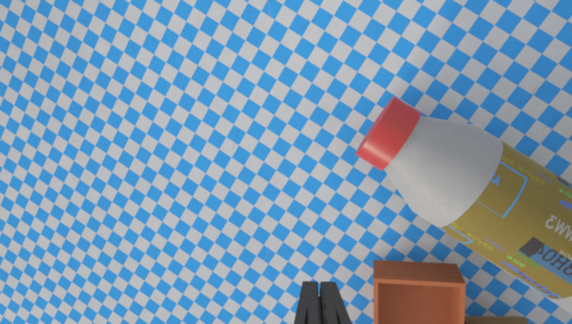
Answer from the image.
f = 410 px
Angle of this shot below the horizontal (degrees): 74°
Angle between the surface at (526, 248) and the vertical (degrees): 72°
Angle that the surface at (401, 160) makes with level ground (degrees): 30°
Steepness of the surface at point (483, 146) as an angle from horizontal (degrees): 49°
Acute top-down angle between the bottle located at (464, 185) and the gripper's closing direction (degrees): 30°
